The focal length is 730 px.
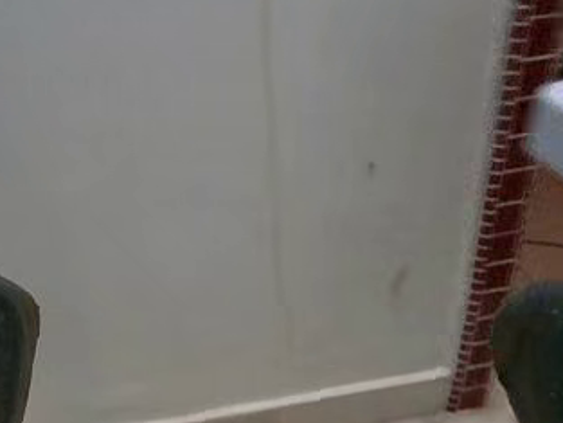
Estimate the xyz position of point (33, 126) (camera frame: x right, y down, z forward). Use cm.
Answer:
(-30.0, -10.2, 86.3)

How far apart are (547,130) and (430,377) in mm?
768

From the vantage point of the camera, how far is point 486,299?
1147mm

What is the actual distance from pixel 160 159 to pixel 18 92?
0.190 meters

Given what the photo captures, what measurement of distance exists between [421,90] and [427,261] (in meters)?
0.269

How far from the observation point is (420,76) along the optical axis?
969mm

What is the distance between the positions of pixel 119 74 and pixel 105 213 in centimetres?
18.2

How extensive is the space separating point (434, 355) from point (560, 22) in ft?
1.766

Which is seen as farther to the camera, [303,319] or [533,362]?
[303,319]

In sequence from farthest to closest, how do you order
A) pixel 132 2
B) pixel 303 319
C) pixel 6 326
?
1. pixel 303 319
2. pixel 132 2
3. pixel 6 326

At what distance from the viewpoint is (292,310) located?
1091mm

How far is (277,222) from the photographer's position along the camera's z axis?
1010 mm

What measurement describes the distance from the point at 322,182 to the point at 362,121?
0.095m

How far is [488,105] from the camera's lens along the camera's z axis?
101.3cm

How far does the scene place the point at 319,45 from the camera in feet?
3.004

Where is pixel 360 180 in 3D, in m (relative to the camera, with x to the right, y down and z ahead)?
(0.104, -0.040, 1.015)

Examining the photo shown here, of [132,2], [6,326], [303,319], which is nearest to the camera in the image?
[6,326]

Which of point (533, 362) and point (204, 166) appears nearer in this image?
point (533, 362)

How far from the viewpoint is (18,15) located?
2.656 ft

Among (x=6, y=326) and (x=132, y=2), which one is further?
(x=132, y=2)

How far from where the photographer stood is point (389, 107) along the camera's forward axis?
97.6cm

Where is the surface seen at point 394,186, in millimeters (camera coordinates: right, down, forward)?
(153, -34, 1034)

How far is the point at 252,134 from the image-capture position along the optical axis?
3.084 ft
